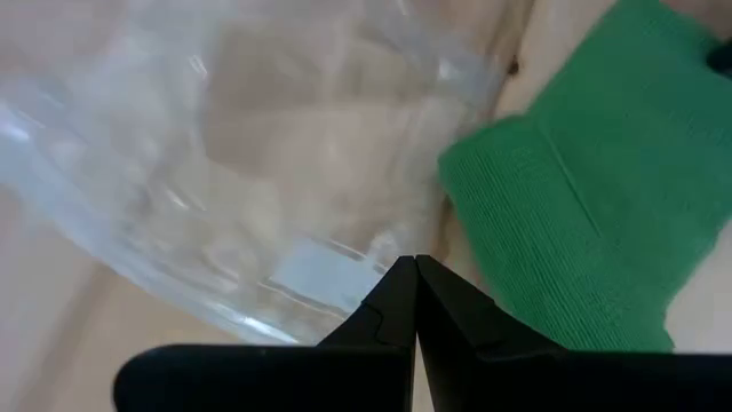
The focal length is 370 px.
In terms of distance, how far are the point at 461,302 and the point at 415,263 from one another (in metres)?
0.03

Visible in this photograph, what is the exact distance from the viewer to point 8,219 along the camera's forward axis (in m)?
0.16

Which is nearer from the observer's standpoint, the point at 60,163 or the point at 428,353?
the point at 428,353

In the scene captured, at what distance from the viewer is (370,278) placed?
160mm

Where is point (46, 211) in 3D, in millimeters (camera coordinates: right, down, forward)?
(-143, 0, 162)

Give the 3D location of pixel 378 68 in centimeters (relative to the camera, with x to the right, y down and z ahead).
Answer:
(0.4, -6.8, 17.6)

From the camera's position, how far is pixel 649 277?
6.25 inches

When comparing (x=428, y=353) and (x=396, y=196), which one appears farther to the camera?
(x=396, y=196)

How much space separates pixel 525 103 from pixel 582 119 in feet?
0.09

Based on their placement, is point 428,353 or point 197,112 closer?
point 428,353

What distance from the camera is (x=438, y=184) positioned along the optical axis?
16.8 centimetres

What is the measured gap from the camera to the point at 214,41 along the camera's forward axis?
0.580ft

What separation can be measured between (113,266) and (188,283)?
0.110 ft

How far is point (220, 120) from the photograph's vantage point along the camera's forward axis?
0.17 meters

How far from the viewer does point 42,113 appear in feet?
0.56

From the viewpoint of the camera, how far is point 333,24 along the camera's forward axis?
0.18m

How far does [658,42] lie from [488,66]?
0.09m

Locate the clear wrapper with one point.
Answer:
(229, 149)
